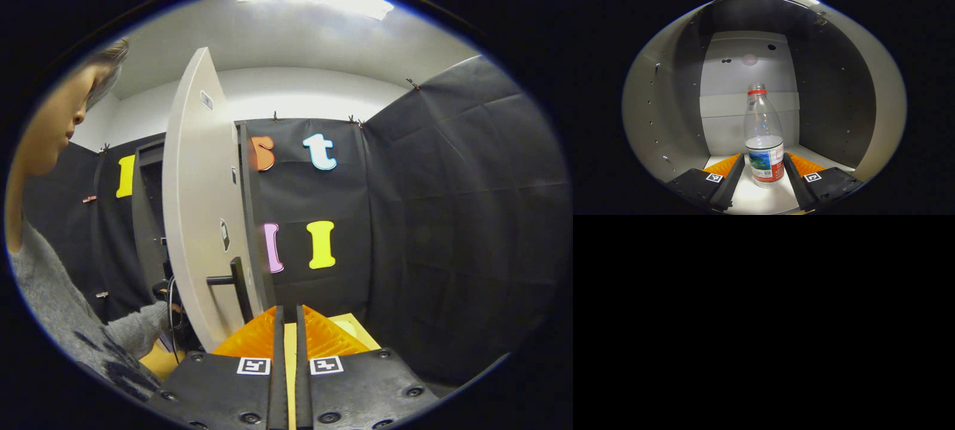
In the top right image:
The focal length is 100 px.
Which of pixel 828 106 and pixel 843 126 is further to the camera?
pixel 828 106

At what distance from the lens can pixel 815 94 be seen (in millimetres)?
262

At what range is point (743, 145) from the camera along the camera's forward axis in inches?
12.33

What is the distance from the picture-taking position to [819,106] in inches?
9.85

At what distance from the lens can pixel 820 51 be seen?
0.193 metres

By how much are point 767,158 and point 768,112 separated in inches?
3.19

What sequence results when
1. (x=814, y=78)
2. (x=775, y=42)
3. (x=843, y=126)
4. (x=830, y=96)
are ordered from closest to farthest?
(x=843, y=126), (x=830, y=96), (x=814, y=78), (x=775, y=42)

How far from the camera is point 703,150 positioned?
235 millimetres

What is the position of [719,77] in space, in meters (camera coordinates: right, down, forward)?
(-0.153, -0.123, 0.290)

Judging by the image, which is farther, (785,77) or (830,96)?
(785,77)

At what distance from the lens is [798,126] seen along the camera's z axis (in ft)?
1.186

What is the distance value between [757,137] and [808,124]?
9.60 inches

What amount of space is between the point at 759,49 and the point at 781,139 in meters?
0.382

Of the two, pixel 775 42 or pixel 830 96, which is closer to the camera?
pixel 830 96

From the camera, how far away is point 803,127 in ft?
1.102

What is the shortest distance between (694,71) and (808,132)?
1.469ft

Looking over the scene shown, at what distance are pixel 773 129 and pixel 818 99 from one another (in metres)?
0.201

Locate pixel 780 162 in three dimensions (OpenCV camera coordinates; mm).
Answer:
(29, 101, 134)

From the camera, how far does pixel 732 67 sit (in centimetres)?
30.0

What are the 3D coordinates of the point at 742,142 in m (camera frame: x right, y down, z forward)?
(-0.073, 0.135, 0.312)

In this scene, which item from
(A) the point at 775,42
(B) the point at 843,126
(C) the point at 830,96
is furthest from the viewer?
(A) the point at 775,42

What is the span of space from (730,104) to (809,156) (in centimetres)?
33.2

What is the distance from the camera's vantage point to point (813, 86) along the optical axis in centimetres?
26.7
